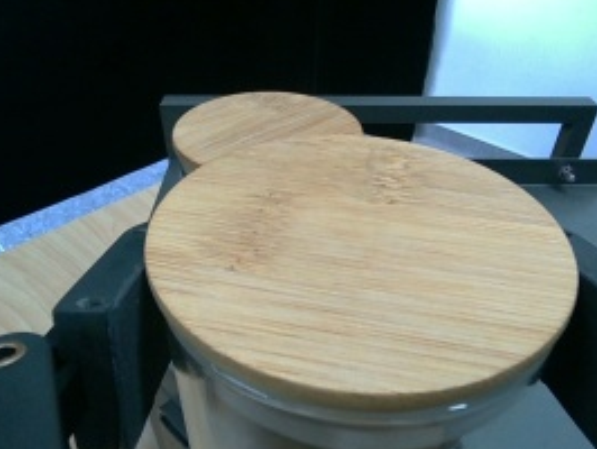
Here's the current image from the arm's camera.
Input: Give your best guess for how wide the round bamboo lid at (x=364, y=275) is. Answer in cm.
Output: 6.1 centimetres
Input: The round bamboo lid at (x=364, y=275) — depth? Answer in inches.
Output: 2.7 inches
